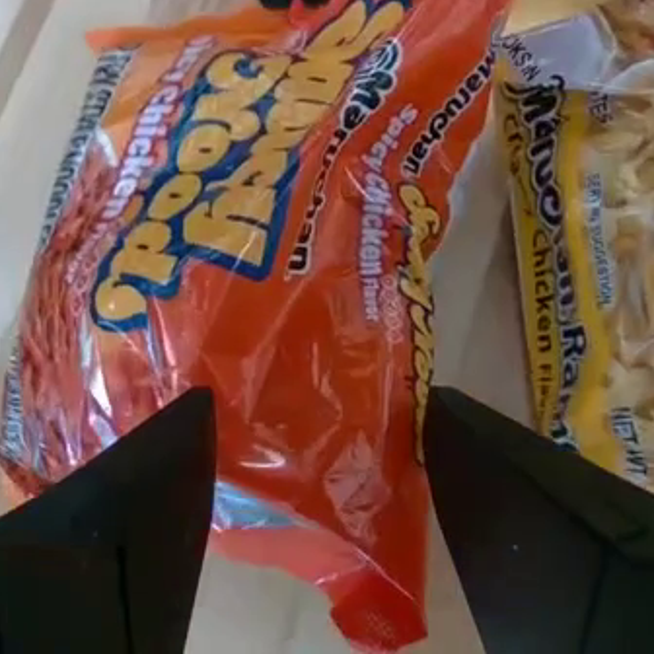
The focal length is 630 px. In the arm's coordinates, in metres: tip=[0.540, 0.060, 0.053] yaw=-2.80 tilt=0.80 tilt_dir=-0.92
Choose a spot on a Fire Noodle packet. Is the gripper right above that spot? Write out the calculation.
Fire Noodle packet: at (246, 218)
Where the gripper would land: (325, 414)
Error right in the image ≈ -0.011 m
Error up in the image ≈ 0.034 m
Image right, in the arm's axes = (cos(yaw), sin(yaw)) = (cos(-2.80), sin(-2.80)) = (-0.942, -0.335)
Image up, in the arm's axes = (-sin(yaw), cos(yaw)) = (0.335, -0.942)
Move = error right × image right + error up × image up = -0.011 × (-0.942, -0.335) + 0.034 × (0.335, -0.942) = (0.022, -0.028) m
New position = tip + move = (0.540, 0.060) + (0.022, -0.028) = (0.562, 0.032) m
Length of the move = √(0.022² + (-0.028)²) = 0.036 m
Lined up (within 0.02 m)? 0.036 ≥ 0.02, so no
